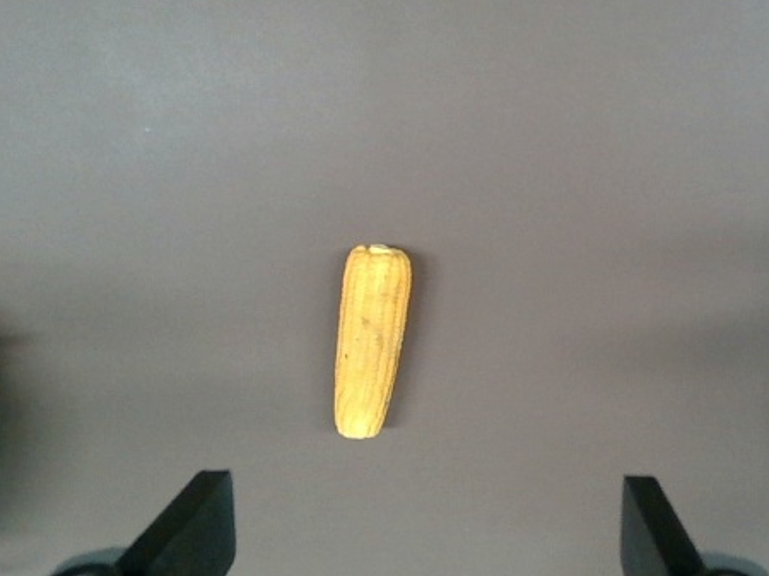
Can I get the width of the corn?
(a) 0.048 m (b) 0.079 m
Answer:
a
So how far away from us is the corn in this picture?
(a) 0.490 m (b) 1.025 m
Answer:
a
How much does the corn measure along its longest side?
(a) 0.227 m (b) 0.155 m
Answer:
b
